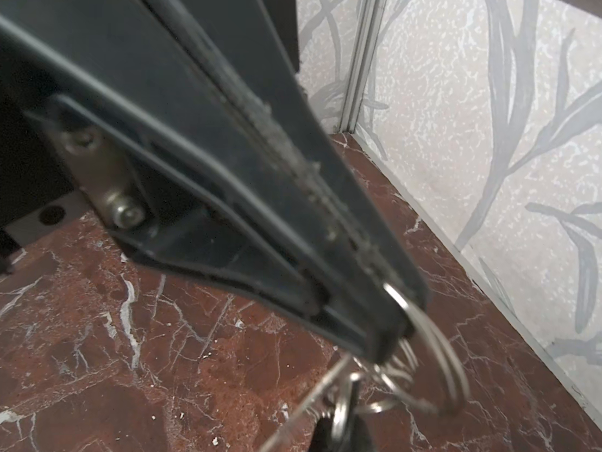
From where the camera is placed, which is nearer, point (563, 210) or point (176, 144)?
point (176, 144)

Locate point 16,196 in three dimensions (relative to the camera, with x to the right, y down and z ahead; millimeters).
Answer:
(-64, -6, 90)

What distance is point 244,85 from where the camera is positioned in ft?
0.198

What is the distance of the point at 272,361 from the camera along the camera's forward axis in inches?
16.83

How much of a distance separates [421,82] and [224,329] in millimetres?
512

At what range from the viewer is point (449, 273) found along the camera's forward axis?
0.557 m

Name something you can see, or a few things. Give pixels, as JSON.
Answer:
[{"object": "keyring", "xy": [446, 365]}]

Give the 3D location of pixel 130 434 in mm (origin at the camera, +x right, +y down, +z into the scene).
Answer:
(-158, 184, 364)

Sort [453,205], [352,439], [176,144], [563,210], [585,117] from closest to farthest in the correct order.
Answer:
[176,144] < [352,439] < [585,117] < [563,210] < [453,205]

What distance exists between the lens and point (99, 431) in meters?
0.363

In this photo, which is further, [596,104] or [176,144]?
[596,104]

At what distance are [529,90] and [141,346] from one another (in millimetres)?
570

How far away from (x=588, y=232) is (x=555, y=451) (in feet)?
0.807

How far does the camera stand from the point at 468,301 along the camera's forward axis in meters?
0.523

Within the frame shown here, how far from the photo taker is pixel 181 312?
459 mm

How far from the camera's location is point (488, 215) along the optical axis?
1.836ft

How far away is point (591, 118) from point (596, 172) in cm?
6.0

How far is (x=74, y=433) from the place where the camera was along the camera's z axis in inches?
14.16
